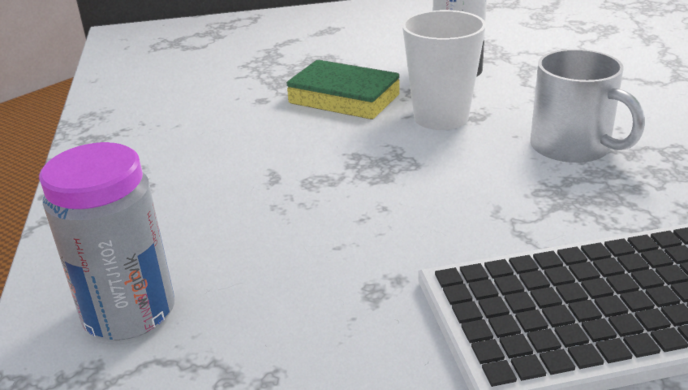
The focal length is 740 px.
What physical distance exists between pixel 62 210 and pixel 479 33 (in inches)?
16.55

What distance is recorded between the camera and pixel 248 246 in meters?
0.60

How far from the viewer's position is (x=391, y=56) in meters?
0.92

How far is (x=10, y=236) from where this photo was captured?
2008 millimetres

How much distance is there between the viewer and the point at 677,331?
1.561 ft

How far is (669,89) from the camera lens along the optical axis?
0.80 metres

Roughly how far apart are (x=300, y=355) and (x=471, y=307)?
0.393 ft

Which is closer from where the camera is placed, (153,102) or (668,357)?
(668,357)

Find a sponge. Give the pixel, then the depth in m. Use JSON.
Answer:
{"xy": [344, 88], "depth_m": 0.782}

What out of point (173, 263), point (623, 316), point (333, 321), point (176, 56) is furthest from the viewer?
point (176, 56)

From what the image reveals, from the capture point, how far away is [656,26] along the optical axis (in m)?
0.96

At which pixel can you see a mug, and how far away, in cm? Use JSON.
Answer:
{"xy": [580, 106], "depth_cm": 65.4}

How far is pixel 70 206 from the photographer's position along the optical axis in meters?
0.45

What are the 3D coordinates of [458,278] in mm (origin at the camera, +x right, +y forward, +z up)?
(82, 526, -59)

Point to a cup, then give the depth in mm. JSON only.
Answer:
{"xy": [442, 65], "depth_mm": 702}

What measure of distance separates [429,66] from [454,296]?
0.28m

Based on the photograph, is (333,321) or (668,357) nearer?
(668,357)

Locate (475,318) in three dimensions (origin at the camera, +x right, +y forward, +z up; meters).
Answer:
(0.087, 0.491, -0.082)

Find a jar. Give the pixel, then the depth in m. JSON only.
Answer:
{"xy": [108, 239], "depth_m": 0.462}

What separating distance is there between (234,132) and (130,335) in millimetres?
310

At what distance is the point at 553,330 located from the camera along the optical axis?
0.48m
